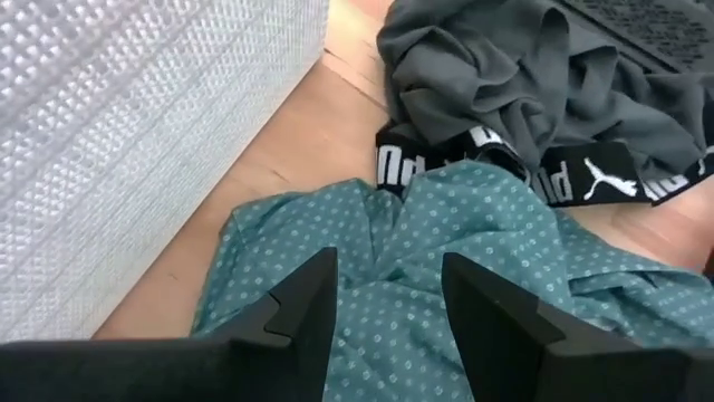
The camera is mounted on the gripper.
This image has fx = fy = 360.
Operator: In a straight line, how far is the dark grey garment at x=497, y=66 from the fingertips?
a. 41 mm
b. 81 mm
c. 162 mm
Robot: c.
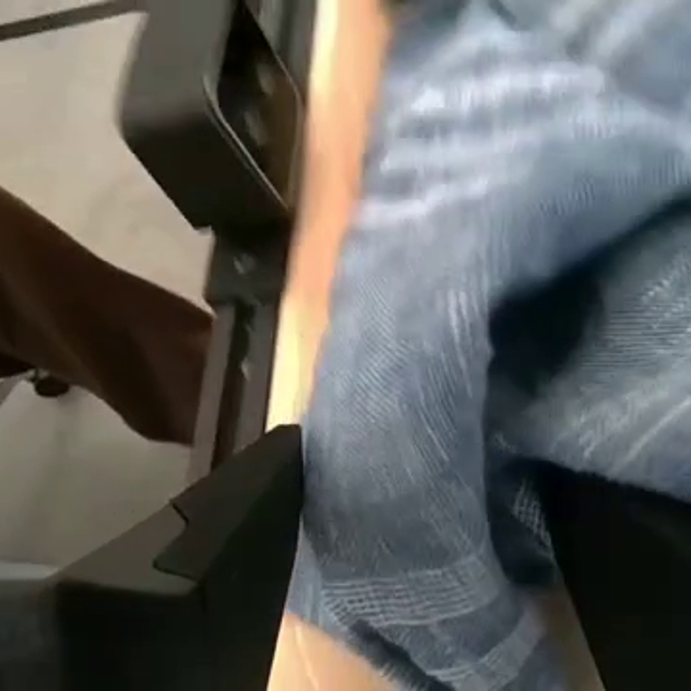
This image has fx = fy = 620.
Operator: In a straight line, how far is the cloth at x=657, y=298 from the fingertips?
a. 46 mm
b. 23 mm
Robot: a.
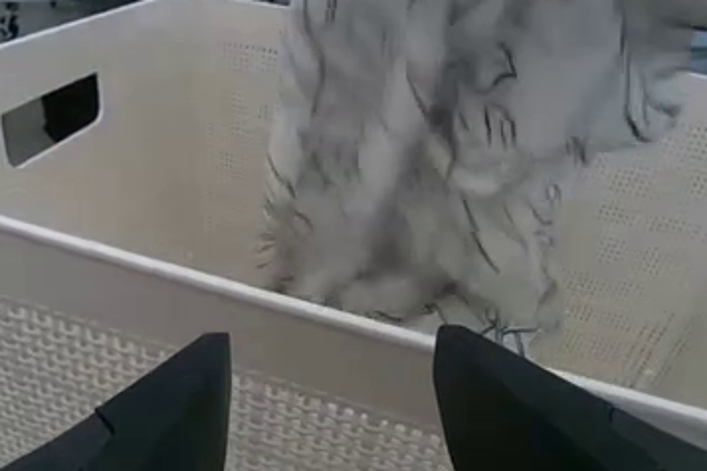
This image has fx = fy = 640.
Operator: In a straight line, how far is the white bin at x=16, y=280 from the fingertips?
a. 13 mm
b. 25 mm
c. 93 mm
d. 48 mm
Robot: c.
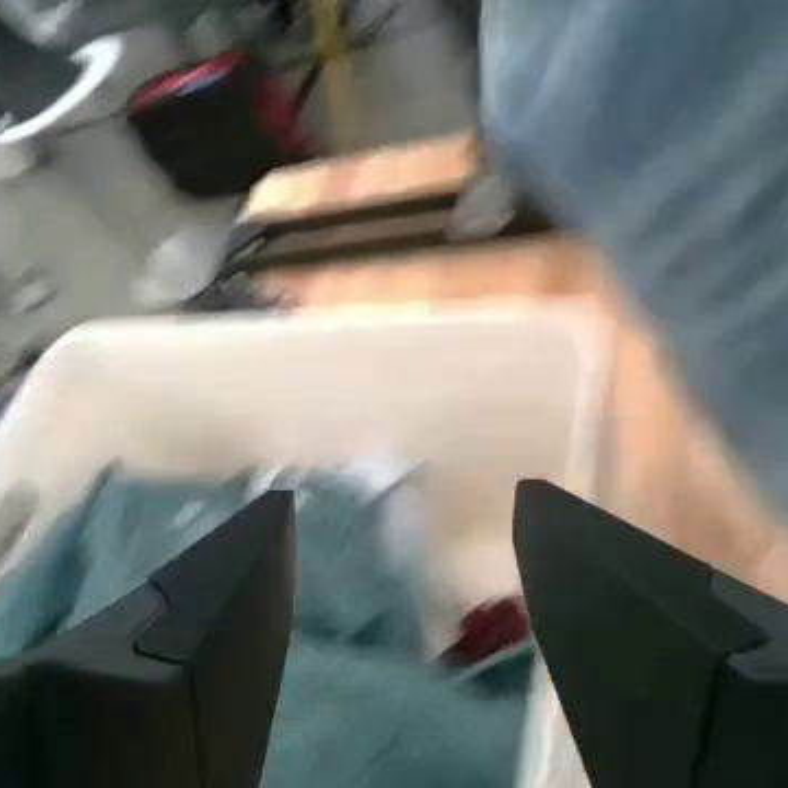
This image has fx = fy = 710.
Operator: In a straight line, how far is the white bin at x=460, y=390 from the fingertips?
a. 2864 mm
b. 603 mm
c. 276 mm
d. 1314 mm
Robot: c.
